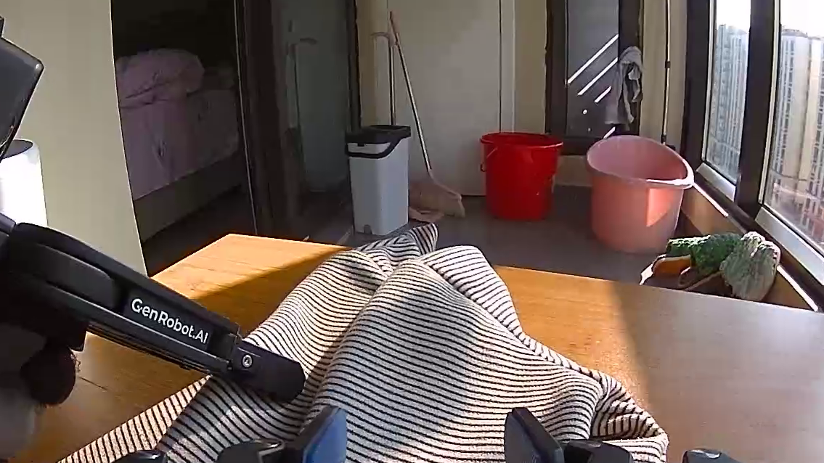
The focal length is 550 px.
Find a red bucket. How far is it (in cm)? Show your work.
Position in the image: (518, 165)
Edge pixels: (485, 176), (555, 176)
Size in pixels = 555 - 485 = 70 px
Physical size ~ 27.9 cm
Distance from the camera = focal length * physical size / size in pixels = 550 * 27.9 / 70 = 219.2 cm
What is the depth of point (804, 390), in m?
0.283
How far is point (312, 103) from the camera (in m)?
2.172
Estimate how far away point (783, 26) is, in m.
1.275
